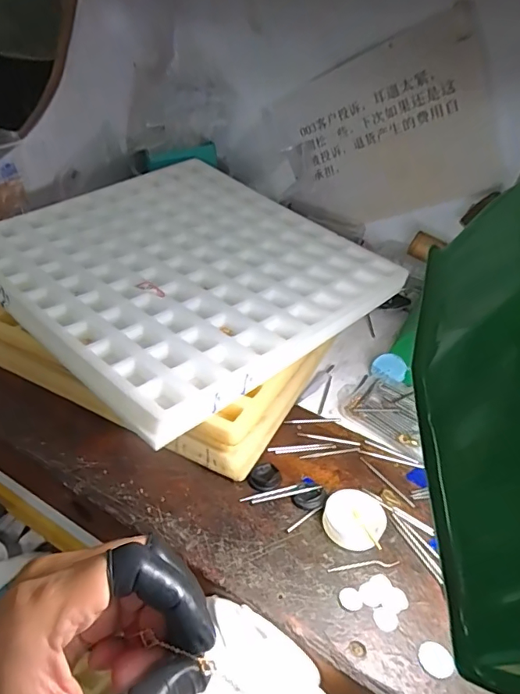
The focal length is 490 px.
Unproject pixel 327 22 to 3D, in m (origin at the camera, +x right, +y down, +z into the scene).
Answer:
(0.058, -0.293, 0.475)

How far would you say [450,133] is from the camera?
18.68 inches

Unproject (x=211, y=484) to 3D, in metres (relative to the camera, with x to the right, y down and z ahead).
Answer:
(-0.030, 0.084, 0.289)

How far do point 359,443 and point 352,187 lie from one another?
0.312m

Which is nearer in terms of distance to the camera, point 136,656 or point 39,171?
point 136,656

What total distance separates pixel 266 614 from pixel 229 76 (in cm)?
53.0

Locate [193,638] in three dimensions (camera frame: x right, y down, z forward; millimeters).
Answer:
(-28, 121, 193)

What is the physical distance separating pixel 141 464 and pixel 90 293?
0.124m

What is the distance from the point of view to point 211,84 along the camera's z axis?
21.58 inches

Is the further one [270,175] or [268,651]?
[270,175]

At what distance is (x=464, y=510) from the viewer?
5.22 inches

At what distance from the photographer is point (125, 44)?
609mm

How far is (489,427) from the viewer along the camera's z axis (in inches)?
5.48

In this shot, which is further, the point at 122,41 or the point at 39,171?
the point at 122,41

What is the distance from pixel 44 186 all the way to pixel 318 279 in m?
0.289

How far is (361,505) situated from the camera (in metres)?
0.281

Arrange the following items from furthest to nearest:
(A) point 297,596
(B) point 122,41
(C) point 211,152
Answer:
(B) point 122,41, (C) point 211,152, (A) point 297,596

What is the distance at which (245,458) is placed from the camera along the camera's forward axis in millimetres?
290

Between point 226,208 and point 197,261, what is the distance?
0.099 metres

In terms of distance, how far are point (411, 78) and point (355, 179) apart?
100 mm

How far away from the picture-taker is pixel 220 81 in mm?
556

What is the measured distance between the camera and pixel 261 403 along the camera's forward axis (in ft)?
0.995

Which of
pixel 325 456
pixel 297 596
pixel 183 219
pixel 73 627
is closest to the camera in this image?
pixel 73 627
